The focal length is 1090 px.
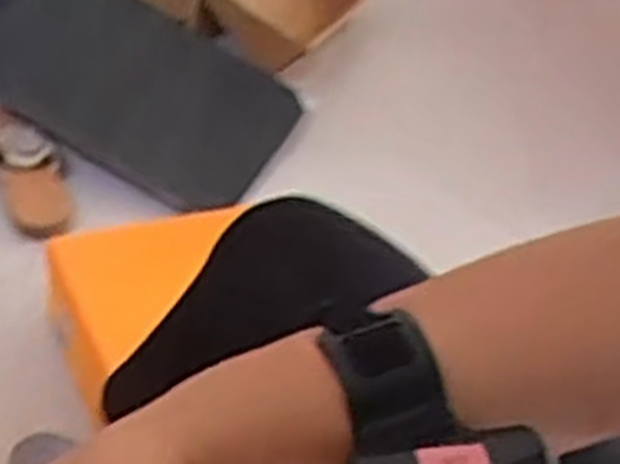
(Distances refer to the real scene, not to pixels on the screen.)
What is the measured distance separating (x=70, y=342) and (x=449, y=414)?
0.670 m

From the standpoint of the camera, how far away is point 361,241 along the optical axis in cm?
58.6

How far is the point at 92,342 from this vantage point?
976mm

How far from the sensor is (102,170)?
125.3cm

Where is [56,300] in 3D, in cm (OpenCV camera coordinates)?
(-24.1, 6.5, 102.3)

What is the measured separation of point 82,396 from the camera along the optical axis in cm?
98.5

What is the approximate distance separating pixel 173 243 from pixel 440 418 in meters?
0.706

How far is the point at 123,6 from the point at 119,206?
34.0cm

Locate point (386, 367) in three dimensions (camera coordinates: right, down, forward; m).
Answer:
(0.027, 0.048, 0.394)

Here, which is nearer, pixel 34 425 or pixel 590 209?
pixel 34 425

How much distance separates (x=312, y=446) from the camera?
387 millimetres

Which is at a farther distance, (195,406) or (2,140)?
(2,140)

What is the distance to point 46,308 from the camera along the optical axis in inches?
41.49

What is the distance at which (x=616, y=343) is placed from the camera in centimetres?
41.1

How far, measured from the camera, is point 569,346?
41.0 cm

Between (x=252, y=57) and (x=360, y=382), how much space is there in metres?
1.174

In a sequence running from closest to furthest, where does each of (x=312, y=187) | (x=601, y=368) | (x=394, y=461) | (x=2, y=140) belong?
(x=394, y=461) < (x=601, y=368) < (x=2, y=140) < (x=312, y=187)

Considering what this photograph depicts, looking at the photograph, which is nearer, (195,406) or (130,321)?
(195,406)

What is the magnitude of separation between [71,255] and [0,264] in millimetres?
162

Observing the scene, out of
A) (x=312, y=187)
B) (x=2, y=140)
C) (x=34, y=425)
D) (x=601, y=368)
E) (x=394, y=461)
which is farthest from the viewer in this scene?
(x=312, y=187)

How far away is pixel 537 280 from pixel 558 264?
0.012 metres

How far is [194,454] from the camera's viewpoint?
0.370 m

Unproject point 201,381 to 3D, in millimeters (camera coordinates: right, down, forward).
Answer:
(-40, 54, 396)
